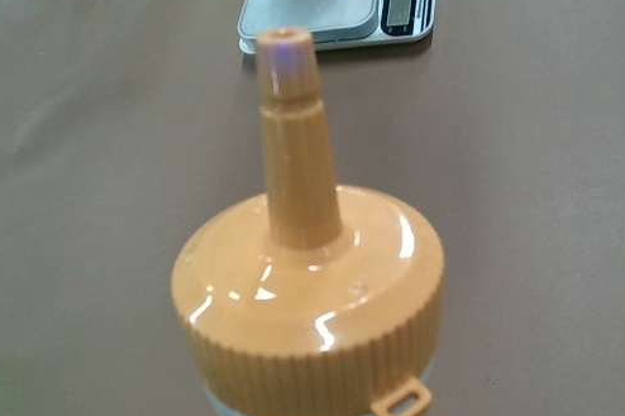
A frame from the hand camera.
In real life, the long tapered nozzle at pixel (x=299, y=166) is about 3.5cm long.
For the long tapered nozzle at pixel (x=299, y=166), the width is 1.0cm.
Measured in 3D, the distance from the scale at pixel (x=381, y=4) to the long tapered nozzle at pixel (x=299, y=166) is 45.3cm.
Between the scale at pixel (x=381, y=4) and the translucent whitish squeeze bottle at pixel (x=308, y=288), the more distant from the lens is the scale.
